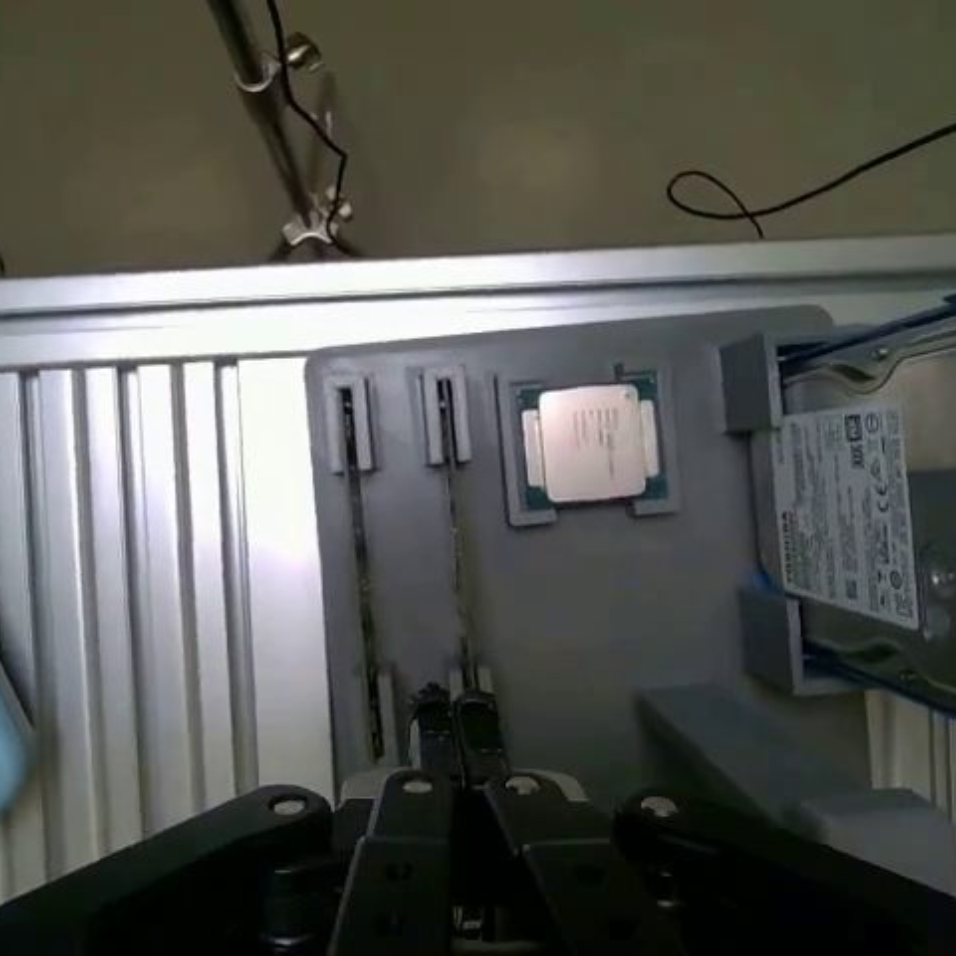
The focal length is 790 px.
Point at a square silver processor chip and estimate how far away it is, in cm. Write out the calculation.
Pixel: (592, 459)
Endpoints: (582, 387), (592, 500)
Apparent size = sqrt((592 - 582)^2 + (500 - 387)^2) = 113 px
Actual size ≈ 4.2 cm
Depth = focal length * actual size / apparent size = 790 * 4.2 / 113 = 29.4 cm
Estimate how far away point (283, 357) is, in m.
0.31
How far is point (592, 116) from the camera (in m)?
1.15
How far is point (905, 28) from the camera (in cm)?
115.5
